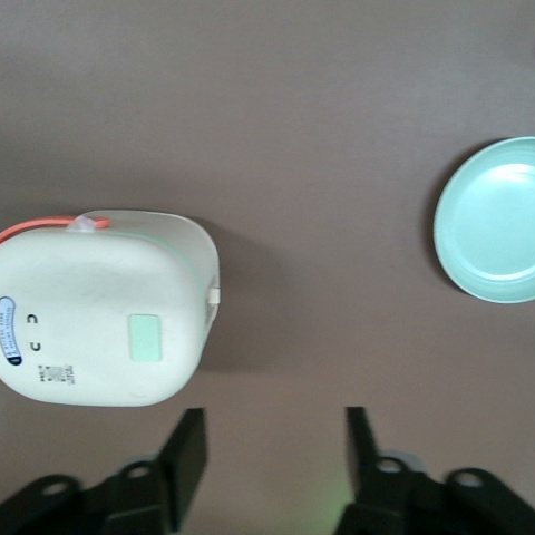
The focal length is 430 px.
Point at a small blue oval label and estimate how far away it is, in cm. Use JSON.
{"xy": [7, 307], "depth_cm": 35.2}
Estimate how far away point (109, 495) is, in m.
0.10
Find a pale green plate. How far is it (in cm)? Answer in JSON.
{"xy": [519, 214], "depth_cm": 51.2}
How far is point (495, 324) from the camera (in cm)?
56.1
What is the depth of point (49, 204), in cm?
50.9
